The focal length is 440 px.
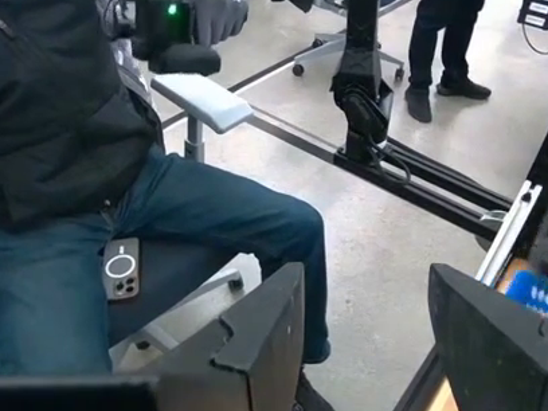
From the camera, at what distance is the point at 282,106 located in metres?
2.379

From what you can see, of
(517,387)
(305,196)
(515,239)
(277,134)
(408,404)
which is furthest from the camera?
(277,134)

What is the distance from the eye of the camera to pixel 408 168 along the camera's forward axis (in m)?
0.624

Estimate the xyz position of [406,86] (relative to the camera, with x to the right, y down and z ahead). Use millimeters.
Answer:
(752, -675, 2402)

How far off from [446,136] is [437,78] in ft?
1.885

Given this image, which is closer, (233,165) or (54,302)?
(54,302)

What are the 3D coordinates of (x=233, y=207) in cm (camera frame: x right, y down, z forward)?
(-6.6, 0.3, 75.0)

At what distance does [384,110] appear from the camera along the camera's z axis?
1.852 feet

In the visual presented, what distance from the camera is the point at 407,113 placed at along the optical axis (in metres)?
2.173

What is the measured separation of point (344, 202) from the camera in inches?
71.41

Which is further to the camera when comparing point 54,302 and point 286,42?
point 286,42

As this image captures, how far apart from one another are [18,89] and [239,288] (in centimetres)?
105.2

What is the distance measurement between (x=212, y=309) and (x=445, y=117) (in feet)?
4.919

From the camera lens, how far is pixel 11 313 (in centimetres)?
58.2

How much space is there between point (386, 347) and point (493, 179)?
930 millimetres

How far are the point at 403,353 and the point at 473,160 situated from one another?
1006 mm

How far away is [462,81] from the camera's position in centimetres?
222.2

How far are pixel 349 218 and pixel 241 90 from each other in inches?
45.83

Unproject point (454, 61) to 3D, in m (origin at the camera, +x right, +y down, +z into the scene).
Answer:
(0.930, -0.745, 2.145)

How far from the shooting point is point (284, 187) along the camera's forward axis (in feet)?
6.226

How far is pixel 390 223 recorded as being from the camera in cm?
170.7

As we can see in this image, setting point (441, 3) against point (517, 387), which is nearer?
point (517, 387)

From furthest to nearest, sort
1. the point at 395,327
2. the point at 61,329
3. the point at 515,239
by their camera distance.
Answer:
the point at 395,327 > the point at 61,329 > the point at 515,239
